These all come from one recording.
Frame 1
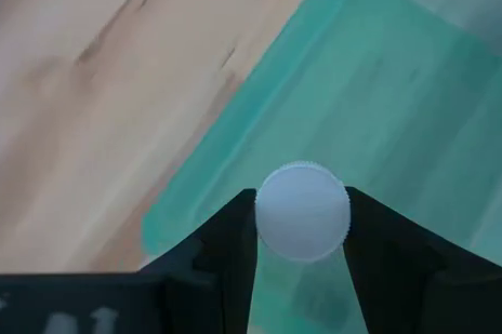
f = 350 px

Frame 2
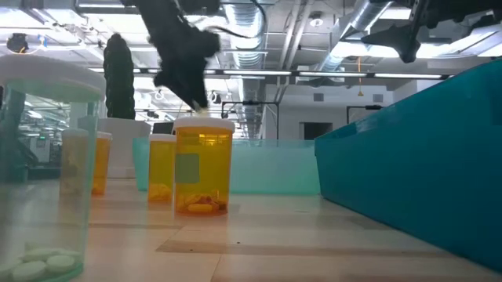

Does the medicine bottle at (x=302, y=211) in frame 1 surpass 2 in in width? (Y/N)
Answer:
N
